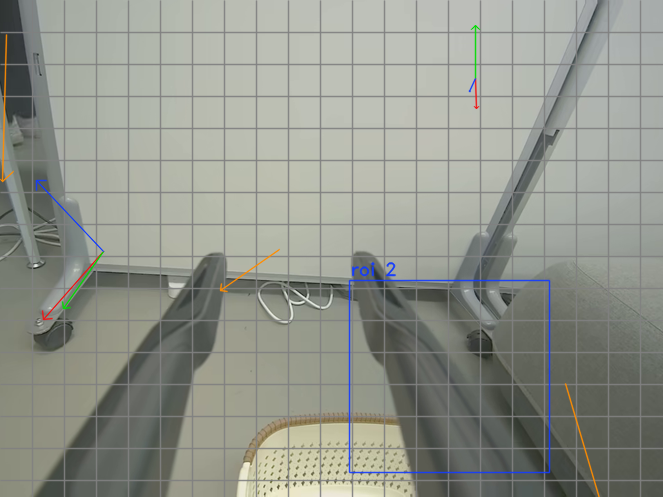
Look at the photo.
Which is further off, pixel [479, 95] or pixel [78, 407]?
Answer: Pixel [479, 95].
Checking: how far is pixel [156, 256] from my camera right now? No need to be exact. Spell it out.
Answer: Seventy-five centimetres.
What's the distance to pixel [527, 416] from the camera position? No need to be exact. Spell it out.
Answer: Sixty-one centimetres.
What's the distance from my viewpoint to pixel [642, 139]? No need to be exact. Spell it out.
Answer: Eighty centimetres.
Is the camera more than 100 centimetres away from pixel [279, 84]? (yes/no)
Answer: No.
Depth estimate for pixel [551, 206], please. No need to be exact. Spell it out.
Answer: Eighty-seven centimetres.
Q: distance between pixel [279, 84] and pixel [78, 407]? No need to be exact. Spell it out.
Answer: Sixty-seven centimetres.
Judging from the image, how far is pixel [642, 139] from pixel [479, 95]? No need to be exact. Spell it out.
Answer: Forty-four centimetres.
